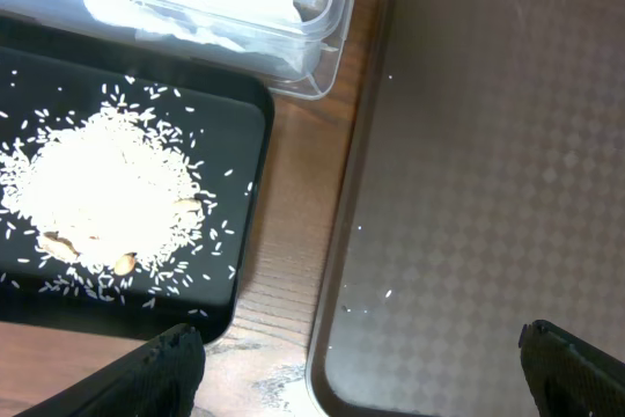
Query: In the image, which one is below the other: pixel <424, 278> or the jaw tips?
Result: The jaw tips appear below pixel <424, 278> in the image.
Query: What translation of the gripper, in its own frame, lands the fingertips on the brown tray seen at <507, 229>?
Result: Move 12.7 centimetres to the right, 8.5 centimetres down and 21.0 centimetres forward.
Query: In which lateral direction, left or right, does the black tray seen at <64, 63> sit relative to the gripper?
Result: The black tray seen at <64, 63>? left.
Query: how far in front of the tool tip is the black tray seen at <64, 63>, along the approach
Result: 21.9 centimetres ahead.
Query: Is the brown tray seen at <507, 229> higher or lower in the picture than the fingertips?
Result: In the picture, the brown tray seen at <507, 229> appears higher than the fingertips.
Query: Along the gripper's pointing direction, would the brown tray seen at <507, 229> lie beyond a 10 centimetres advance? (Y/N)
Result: Y
